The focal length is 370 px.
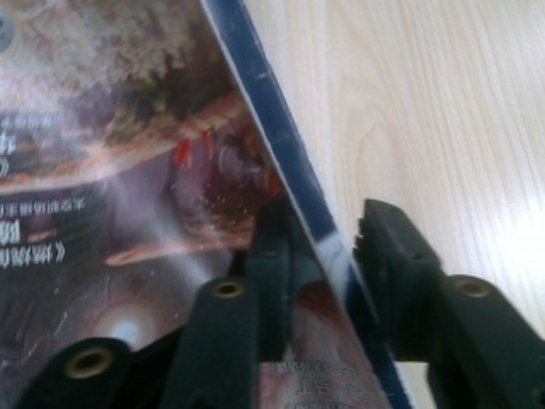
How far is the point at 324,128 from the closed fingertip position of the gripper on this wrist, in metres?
0.09

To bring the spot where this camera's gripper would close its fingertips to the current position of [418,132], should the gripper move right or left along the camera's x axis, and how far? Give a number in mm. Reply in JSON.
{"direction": "right", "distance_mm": 70}

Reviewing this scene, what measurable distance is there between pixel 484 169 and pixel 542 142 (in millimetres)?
63

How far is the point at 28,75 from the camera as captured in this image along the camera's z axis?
14.8cm

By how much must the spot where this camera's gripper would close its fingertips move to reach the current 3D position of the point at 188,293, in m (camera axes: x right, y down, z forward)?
(-0.044, 0.023, 0.020)

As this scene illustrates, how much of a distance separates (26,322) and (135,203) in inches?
2.08

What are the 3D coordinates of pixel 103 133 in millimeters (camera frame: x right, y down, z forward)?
(-67, -28, 149)

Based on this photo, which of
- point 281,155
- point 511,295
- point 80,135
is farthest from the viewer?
point 511,295

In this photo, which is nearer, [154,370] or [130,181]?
[154,370]

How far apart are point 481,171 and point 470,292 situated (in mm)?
181

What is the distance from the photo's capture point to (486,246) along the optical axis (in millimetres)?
205

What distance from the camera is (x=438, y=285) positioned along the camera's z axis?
2.72 inches

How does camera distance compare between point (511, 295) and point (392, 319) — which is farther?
point (511, 295)

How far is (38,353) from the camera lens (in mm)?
117

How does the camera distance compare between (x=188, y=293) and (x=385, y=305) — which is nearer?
(x=385, y=305)

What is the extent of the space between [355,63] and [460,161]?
0.280ft

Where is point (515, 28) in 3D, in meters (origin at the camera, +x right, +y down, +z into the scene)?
(0.181, -0.131, 0.264)

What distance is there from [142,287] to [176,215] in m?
0.03

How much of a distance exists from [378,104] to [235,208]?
0.361ft

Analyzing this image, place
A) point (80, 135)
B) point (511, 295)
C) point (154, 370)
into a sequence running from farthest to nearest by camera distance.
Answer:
point (511, 295), point (80, 135), point (154, 370)

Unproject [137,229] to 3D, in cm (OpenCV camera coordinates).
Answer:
(-5.0, 0.9, 14.1)

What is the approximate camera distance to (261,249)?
3.07 inches

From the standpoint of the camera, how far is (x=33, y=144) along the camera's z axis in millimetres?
142

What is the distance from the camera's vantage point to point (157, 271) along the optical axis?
0.432ft

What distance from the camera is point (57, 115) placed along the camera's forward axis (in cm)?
14.7

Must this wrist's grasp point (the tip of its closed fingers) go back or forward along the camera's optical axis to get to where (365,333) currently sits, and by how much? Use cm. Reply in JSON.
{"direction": "back", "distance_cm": 2.4}

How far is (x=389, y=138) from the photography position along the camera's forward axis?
20.3 cm
